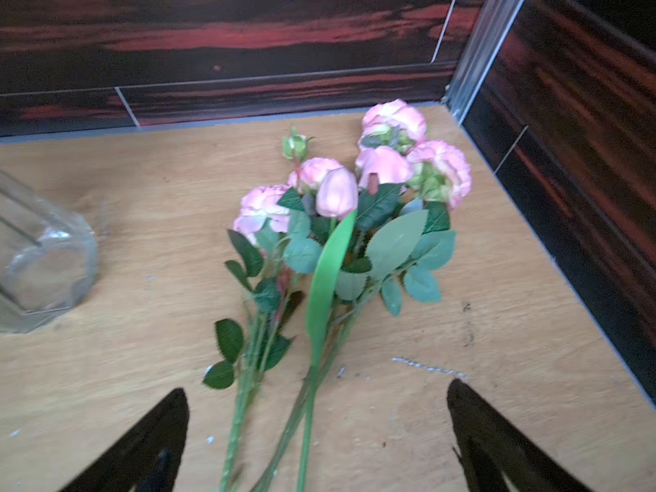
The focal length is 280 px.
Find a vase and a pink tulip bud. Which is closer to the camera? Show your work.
Vase: at (6, 253), depth: about 20.4 cm
Pink tulip bud: at (337, 197), depth: about 22.6 cm
Depths: 20.4 < 22.6
Closer to the camera: vase
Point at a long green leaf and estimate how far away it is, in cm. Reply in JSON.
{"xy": [328, 265], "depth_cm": 20.1}
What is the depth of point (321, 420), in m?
0.21
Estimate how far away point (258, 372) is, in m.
0.22
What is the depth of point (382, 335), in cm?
24.9
